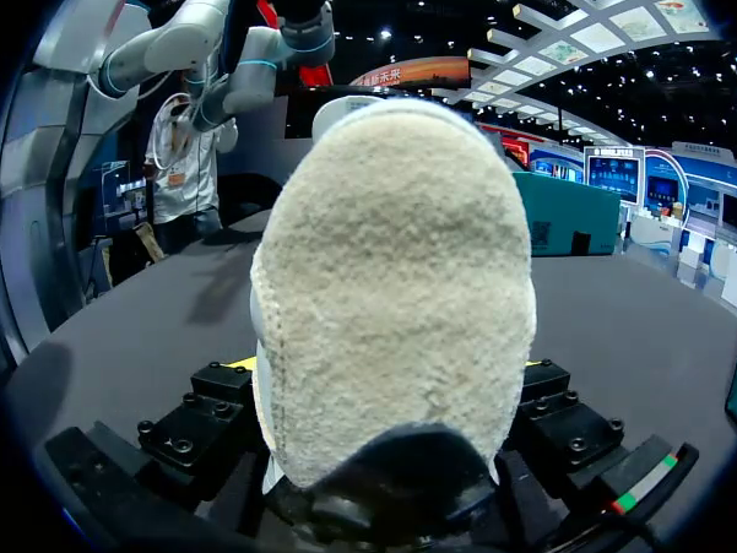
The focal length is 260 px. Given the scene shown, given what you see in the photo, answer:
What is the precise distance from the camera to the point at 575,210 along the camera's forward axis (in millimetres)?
350

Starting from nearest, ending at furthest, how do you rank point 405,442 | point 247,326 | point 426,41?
1. point 405,442
2. point 247,326
3. point 426,41

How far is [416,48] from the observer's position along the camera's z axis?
356.9 cm

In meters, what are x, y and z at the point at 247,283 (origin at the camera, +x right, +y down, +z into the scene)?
(-0.140, 0.010, 0.278)

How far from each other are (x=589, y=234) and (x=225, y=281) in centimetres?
61.8

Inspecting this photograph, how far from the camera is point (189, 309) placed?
0.702ft

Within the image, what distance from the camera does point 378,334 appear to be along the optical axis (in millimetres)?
45

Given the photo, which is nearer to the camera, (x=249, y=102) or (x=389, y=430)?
(x=389, y=430)

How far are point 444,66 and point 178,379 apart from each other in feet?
18.952

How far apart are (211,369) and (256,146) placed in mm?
2822

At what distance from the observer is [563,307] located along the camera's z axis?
0.703ft

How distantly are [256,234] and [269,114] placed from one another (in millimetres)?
2417

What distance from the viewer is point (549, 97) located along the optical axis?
3.938m

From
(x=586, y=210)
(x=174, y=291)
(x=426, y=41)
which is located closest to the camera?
(x=174, y=291)

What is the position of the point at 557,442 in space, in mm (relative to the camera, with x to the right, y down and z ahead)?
(45, 41, 40)

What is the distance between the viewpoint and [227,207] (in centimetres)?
241.9

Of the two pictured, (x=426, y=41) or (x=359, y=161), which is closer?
(x=359, y=161)

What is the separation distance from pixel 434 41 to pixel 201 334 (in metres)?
5.946

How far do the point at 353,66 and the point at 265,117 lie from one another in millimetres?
2825

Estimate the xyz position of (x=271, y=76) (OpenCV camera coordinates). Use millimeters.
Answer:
(-193, -379, 365)

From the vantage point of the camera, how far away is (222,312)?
21.5 cm

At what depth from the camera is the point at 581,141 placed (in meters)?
4.429
